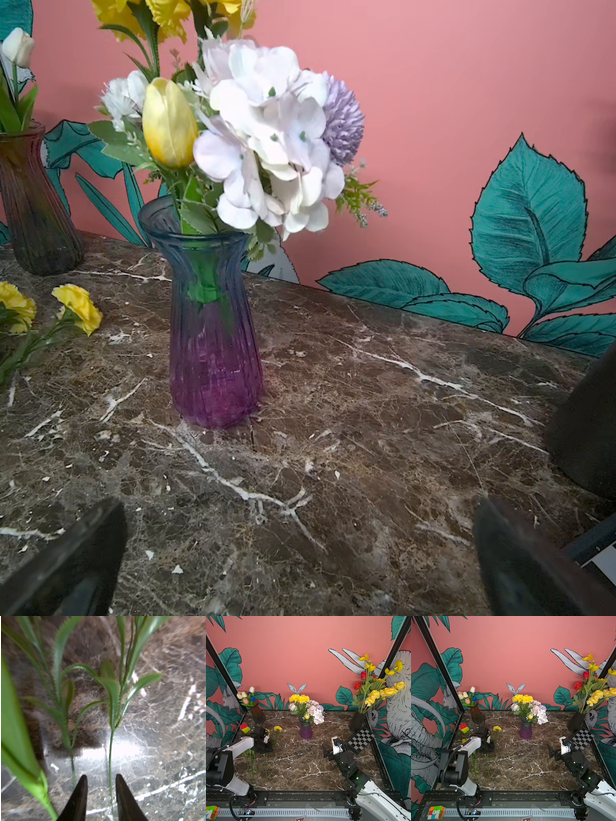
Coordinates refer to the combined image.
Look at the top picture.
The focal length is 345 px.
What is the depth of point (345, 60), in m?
0.490
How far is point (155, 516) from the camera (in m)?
0.315
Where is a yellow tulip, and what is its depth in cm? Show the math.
Location: (170, 123)
Edges: (143, 132), (194, 115)
Size in pixels = sqrt((194 - 143)^2 + (132 - 115)^2) = 54 px
Actual size: about 3.1 cm
Distance = focal length * actual size / size in pixels = 345 * 3.1 / 54 = 19.8 cm
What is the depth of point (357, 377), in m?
0.470
